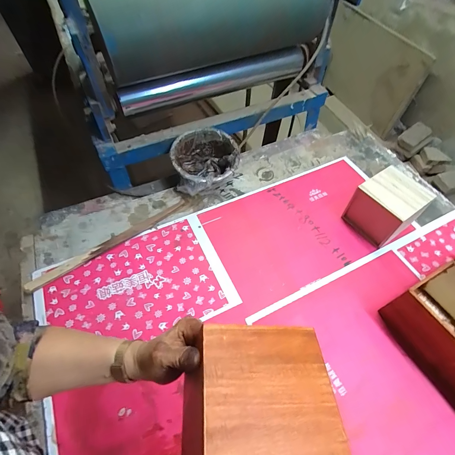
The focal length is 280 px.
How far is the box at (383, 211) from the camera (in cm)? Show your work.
Endpoints: (410, 177), (358, 233)
Actual size ≈ 18.9 cm
Apparent size = √((410 − 358)² + (233 − 177)²) = 76 px
Depth = focal length × actual size / apparent size = 280 × 18.9 / 76 = 69.6 cm
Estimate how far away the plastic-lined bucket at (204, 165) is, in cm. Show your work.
Endpoints: (169, 157), (240, 157)
Actual size ≈ 20.9 cm
Apparent size = 240 − 169 = 71 px
Depth = focal length × actual size / apparent size = 280 × 20.9 / 71 = 82.4 cm
